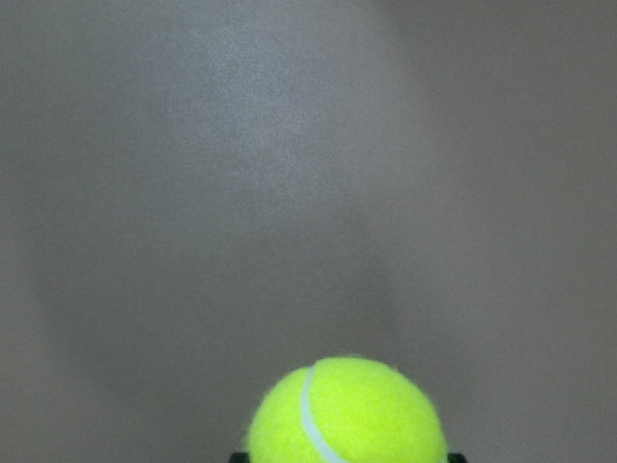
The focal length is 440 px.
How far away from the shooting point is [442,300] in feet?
0.653

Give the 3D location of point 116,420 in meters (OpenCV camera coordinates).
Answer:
(-0.082, 0.081, 0.189)

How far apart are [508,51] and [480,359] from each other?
150mm

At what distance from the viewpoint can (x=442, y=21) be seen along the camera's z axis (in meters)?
0.224

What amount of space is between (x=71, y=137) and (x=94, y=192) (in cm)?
3.0

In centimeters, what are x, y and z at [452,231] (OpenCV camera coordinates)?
(6.6, 0.1, 20.5)

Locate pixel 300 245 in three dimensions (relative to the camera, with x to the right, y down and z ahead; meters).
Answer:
(-0.004, 0.007, 0.203)

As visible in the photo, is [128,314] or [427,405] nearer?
[427,405]

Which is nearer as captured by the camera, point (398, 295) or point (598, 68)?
point (398, 295)

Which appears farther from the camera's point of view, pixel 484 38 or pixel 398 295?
pixel 484 38

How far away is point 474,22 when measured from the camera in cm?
22.4

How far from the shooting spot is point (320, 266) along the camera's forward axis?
0.201 metres

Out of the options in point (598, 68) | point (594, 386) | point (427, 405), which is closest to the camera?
point (427, 405)

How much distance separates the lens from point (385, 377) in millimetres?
149

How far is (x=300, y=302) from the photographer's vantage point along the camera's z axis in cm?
19.8

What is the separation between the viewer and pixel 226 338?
0.641 feet

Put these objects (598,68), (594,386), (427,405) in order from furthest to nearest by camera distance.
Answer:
(598,68) > (594,386) > (427,405)

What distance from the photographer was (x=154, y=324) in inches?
7.71

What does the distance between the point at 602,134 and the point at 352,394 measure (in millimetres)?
178

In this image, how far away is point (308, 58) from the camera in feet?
0.719

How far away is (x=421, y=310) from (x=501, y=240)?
50 millimetres

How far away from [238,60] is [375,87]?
68 millimetres

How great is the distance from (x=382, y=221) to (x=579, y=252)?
92 millimetres
